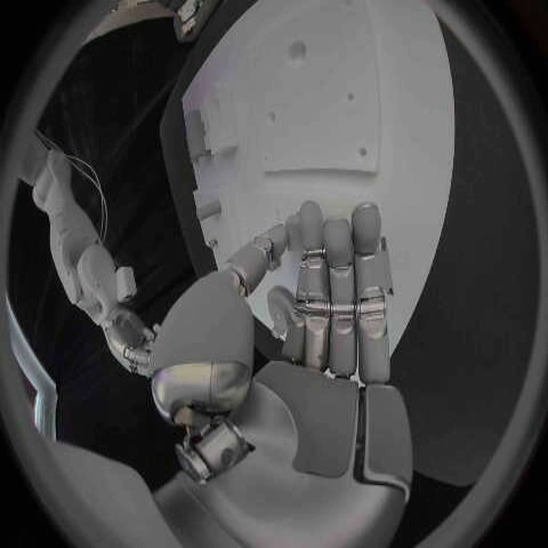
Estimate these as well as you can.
Seen from the camera, of the point at (152,288) and the point at (345,210) the further one is the point at (152,288).
Looking at the point at (305,118) and the point at (283,298), the camera sits closer to the point at (305,118).
A straight line from the point at (305,118) to the point at (345,210) would be 66 mm long.
The image puts the point at (352,177) at a depth of 97 mm.
The range offset of the point at (403,306) beyond the point at (387,185) is 20 mm.
